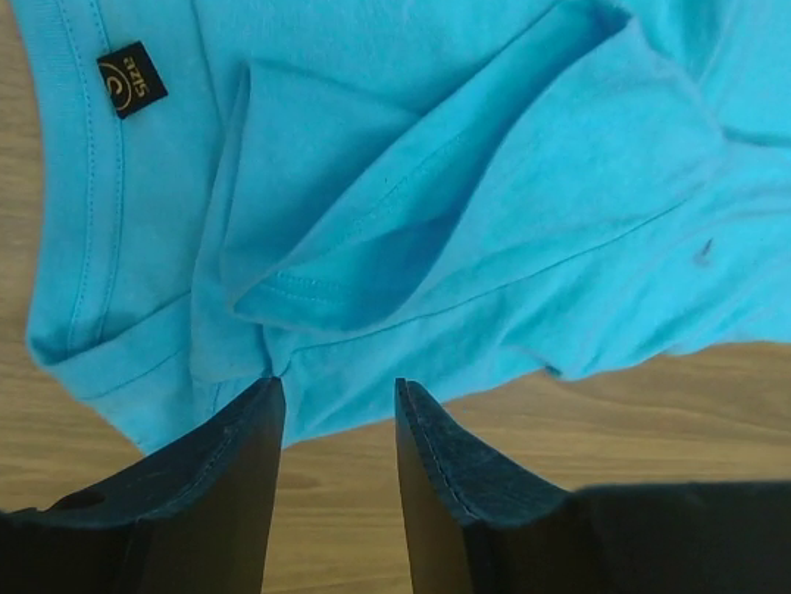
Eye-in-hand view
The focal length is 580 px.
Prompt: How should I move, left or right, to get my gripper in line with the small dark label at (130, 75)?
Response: left

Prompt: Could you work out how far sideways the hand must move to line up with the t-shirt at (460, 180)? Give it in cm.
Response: 3.9 cm to the right

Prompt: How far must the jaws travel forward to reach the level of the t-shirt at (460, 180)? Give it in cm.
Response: 7.5 cm

